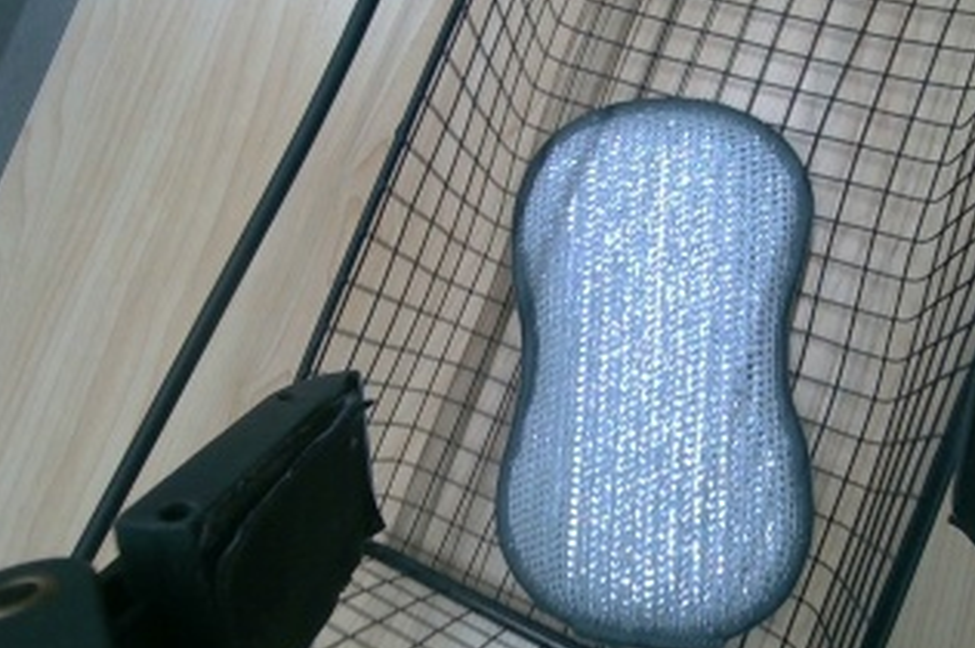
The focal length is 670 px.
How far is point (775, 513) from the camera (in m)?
0.19
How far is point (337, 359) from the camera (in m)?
0.25
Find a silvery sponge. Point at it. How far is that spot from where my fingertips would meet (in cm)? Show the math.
Where the fingertips would meet: at (646, 405), depth ≈ 11.4 cm
Silvery sponge: at (655, 368), depth ≈ 20.5 cm
Ahead = object depth - fingertip depth = 20.5 - 11.4 = 9.1 cm
Right of the fingertips ≈ 1.1 cm
Down from the fingertips ≈ -0.5 cm
Straight-line distance = sqrt(ahead^2 + right^2 + down^2) = sqrt(9.1^2 + 1.1^2 + (-0.5)^2) = 9.2 cm
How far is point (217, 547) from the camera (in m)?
0.06
